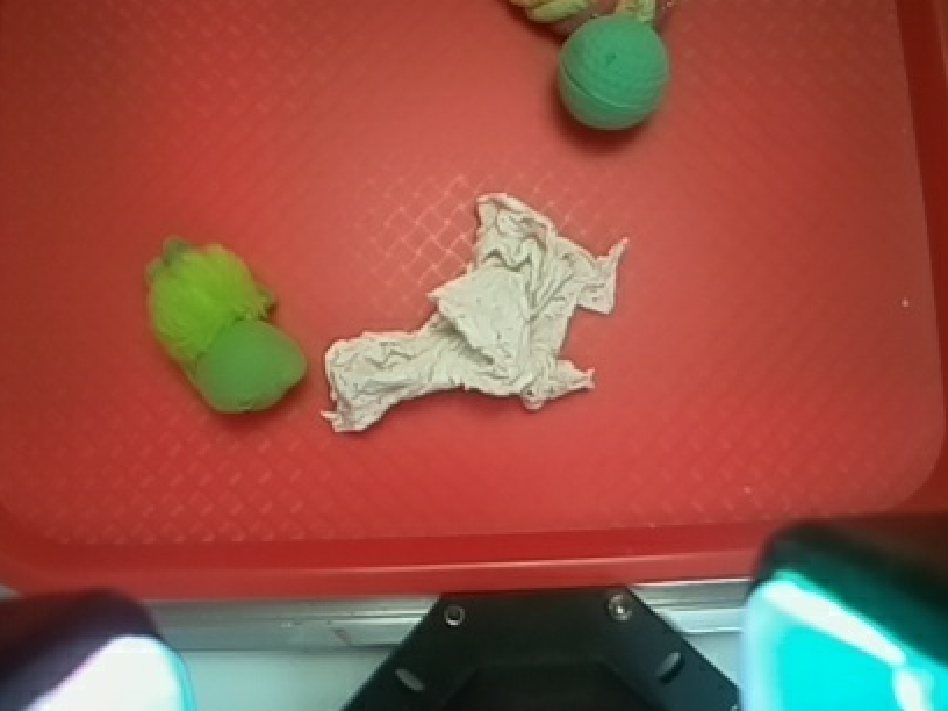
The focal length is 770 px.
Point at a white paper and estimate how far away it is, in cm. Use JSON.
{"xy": [479, 324], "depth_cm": 27.0}
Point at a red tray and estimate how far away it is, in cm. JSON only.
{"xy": [96, 80], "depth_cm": 30.5}
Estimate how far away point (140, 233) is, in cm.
30.0
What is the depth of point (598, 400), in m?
0.30
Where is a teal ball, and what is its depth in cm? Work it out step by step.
Pixel: (612, 73)
Edges: (613, 15), (613, 131)
Size in the image = 131 - 15 = 116 px
True size: about 4.1 cm
Distance = focal length * true size / size in the image = 770 * 4.1 / 116 = 27.2 cm
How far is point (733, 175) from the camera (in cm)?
30.3
